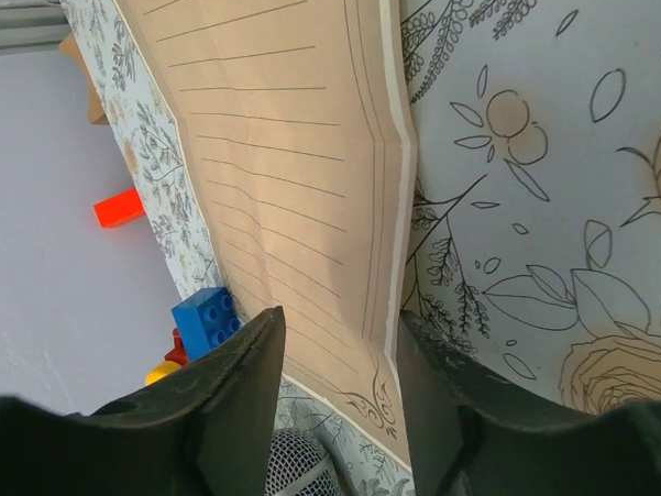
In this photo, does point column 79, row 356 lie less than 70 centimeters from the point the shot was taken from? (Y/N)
Y
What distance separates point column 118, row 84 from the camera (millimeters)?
About 350 millimeters from the camera.
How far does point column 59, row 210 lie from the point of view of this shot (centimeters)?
Roughly 47.4 centimeters from the viewpoint.
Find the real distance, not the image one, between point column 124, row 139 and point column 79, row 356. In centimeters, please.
It comes to 22.3 centimeters.
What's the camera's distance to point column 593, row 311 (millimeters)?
Estimated at 101 millimeters.
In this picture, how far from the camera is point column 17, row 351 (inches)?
Roughly 17.3 inches from the viewpoint.
